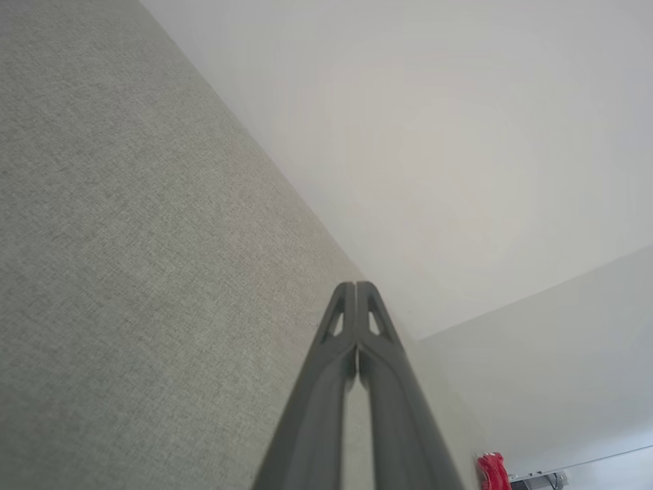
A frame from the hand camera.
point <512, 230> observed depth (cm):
63.6
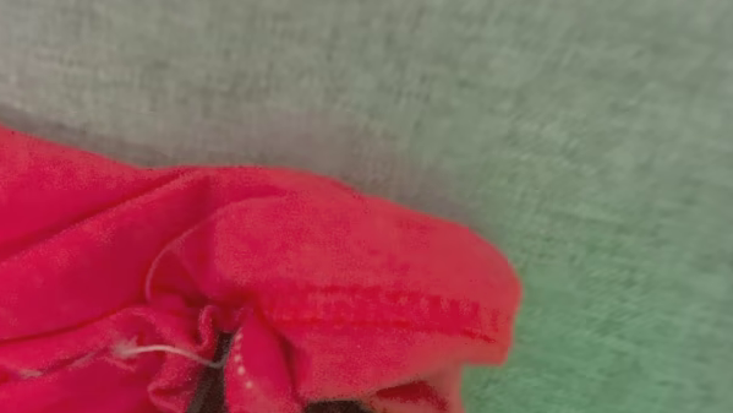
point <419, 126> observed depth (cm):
8.5
